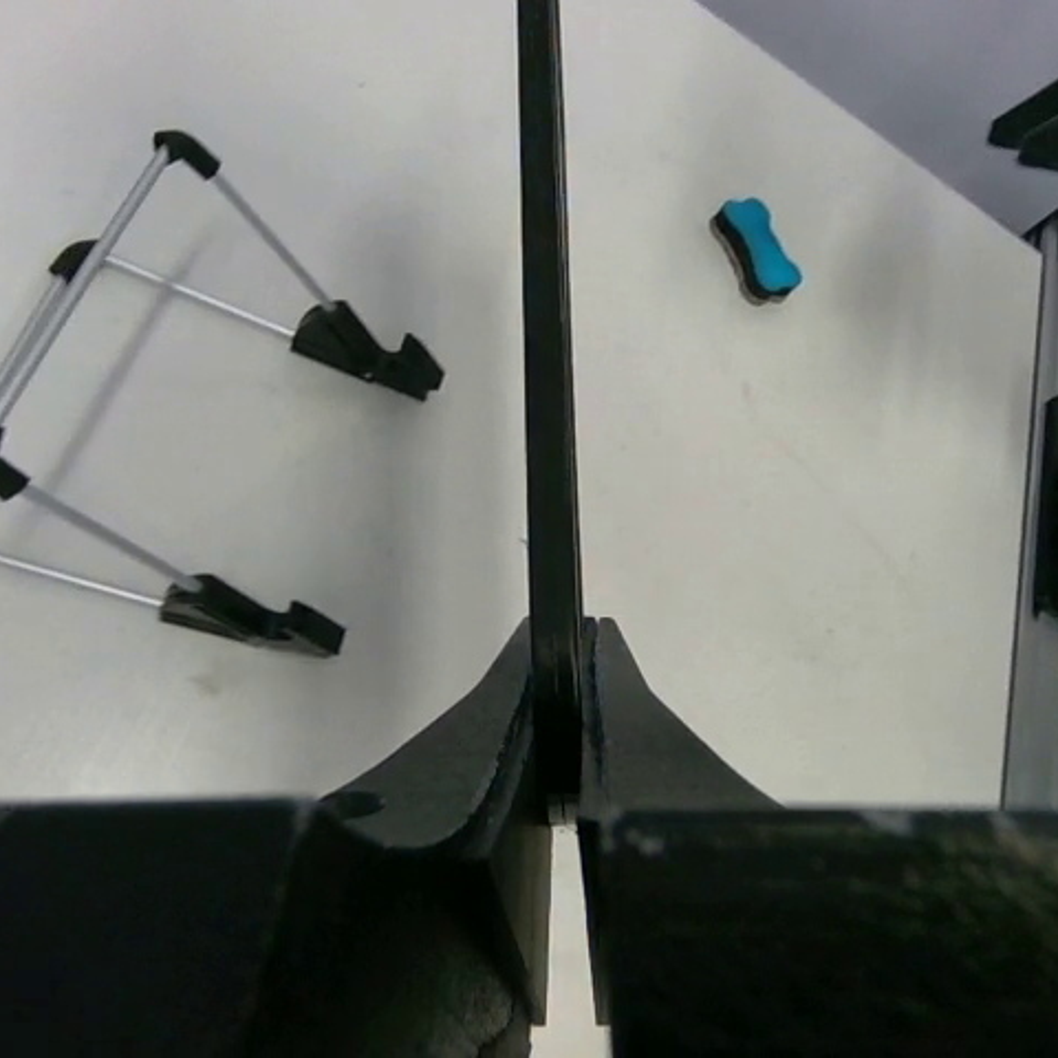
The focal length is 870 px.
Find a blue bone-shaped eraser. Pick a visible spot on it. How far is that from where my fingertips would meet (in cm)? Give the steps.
Where the fingertips would meet: pixel (579, 638), depth ≈ 14.9 cm
Blue bone-shaped eraser: pixel (768, 270), depth ≈ 57.4 cm
Forward = object depth - fingertip depth = 57.4 - 14.9 = 42.5 cm
Right of the fingertips ≈ 11.1 cm
Down from the fingertips ≈ -19.5 cm
Distance = √(forward² + right² + down²) = √(42.5² + 11.1² + (-19.5)²) = 48.1 cm
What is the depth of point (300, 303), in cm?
44.2
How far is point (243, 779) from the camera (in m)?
0.355
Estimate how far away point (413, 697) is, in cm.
39.8
